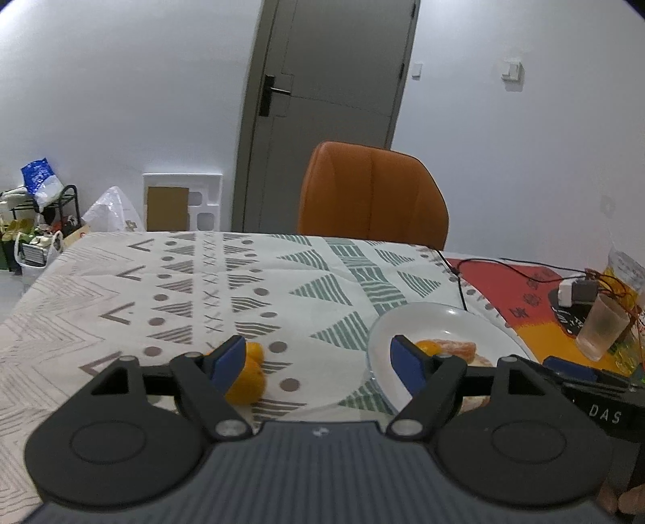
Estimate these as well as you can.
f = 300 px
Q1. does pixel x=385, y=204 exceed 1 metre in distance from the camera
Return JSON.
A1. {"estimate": false}

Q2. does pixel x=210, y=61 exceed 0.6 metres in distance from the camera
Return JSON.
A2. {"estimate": true}

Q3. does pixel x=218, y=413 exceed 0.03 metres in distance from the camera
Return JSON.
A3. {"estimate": true}

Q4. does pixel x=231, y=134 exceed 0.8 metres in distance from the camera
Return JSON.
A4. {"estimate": true}

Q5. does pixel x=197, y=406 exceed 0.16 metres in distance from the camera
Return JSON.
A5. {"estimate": false}

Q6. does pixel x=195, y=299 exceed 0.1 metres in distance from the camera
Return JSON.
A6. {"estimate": true}

